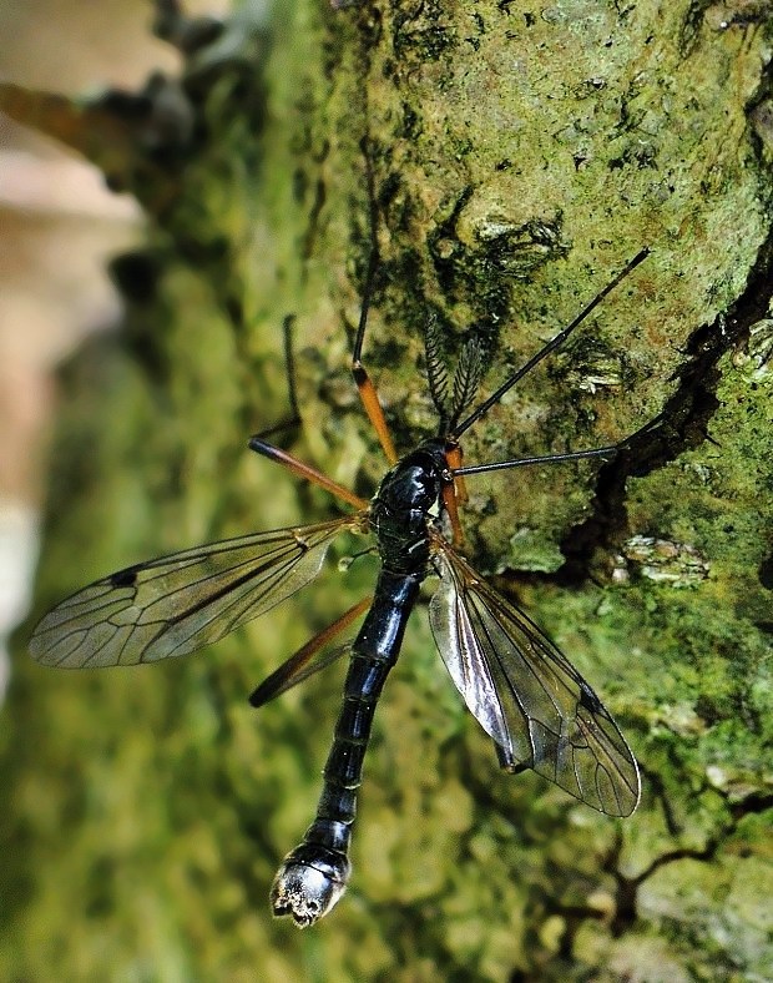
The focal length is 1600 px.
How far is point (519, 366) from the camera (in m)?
0.052
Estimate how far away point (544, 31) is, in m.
0.047
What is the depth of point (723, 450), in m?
0.049
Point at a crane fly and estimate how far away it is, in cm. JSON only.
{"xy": [409, 554], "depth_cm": 5.8}
